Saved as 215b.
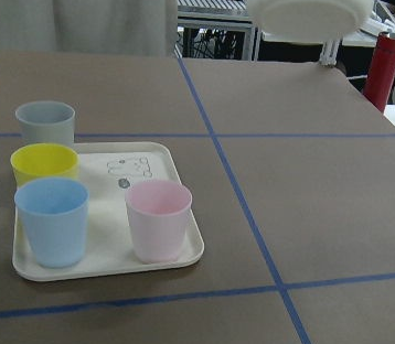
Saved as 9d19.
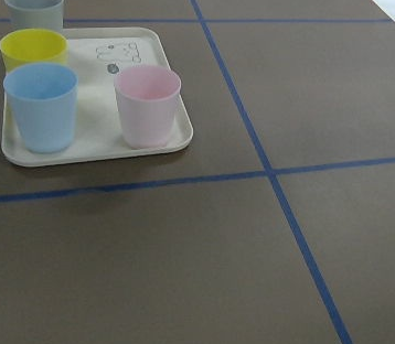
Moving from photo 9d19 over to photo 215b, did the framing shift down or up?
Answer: up
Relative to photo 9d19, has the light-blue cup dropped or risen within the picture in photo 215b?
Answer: dropped
